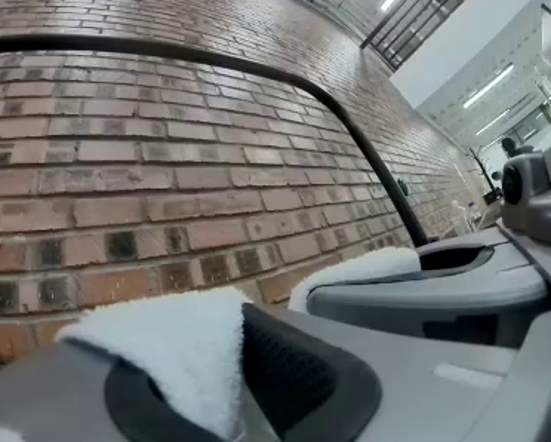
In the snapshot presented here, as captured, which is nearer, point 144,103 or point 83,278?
point 83,278

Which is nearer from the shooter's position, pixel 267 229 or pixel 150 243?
pixel 150 243

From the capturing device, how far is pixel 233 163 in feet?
1.670

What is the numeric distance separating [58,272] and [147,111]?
39.6cm

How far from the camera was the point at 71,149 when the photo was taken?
29.7 cm

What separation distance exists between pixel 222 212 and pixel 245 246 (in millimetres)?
81

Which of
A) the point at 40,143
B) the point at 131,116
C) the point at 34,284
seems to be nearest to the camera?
the point at 34,284

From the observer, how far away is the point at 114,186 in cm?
32.6

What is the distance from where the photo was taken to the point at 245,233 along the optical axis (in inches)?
17.41

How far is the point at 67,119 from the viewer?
0.309 meters

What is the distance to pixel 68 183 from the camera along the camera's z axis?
0.277 meters

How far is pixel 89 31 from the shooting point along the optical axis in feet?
1.491

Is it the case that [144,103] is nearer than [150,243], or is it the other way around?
[150,243]

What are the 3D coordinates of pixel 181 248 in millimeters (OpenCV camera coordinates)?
(-157, 49, 356)

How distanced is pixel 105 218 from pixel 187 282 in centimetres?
17.2

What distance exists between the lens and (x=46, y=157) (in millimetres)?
263

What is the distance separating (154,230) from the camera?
34.1 centimetres

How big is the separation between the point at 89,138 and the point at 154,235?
245 millimetres

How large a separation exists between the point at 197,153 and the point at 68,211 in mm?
288

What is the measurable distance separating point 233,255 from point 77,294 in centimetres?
26.3

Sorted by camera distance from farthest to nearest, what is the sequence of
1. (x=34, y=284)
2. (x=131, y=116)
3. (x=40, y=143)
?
1. (x=131, y=116)
2. (x=40, y=143)
3. (x=34, y=284)

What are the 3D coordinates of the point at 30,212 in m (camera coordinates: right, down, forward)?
(-0.377, -0.002, 0.225)

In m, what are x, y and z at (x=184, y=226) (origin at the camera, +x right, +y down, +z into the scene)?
(-0.160, 0.011, 0.375)
